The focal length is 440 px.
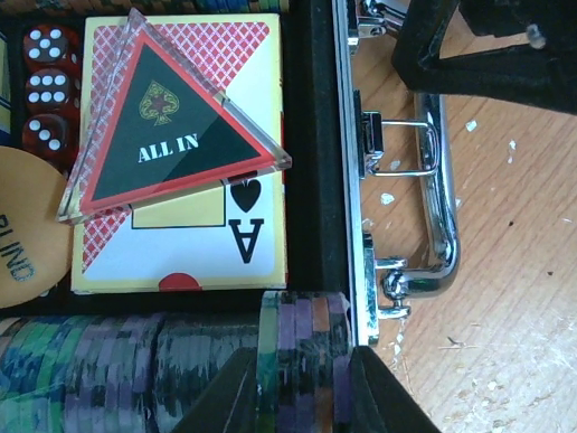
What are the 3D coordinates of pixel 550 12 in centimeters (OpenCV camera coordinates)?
(5.3, -4.1, 8.7)

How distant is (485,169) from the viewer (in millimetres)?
166

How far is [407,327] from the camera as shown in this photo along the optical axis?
158mm

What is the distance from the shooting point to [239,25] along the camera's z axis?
14.4 cm

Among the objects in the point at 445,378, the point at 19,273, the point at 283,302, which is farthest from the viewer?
the point at 445,378

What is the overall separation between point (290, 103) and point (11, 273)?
0.328 ft

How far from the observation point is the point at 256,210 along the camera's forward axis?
13.4 cm

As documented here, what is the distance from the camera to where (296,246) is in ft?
0.447

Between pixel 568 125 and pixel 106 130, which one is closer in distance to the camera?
pixel 106 130

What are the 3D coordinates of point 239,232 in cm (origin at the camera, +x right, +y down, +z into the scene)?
(-1.5, 0.5, 13.3)

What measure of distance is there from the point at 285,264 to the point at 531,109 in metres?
0.118

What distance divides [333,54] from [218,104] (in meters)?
0.040

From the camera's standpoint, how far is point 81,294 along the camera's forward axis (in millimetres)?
135

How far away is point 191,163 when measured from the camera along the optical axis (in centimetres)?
13.3

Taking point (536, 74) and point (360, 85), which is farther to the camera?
point (360, 85)

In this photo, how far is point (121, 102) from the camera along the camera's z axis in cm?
13.6

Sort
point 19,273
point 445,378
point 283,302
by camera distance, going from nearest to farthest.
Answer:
1. point 283,302
2. point 19,273
3. point 445,378

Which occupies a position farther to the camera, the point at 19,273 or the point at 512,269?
the point at 512,269

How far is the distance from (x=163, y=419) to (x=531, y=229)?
0.466 feet

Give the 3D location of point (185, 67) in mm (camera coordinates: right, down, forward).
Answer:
(-32, -46, 137)

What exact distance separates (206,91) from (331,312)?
83 mm

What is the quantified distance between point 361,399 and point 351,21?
11.6 centimetres

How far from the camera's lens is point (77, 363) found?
116 mm
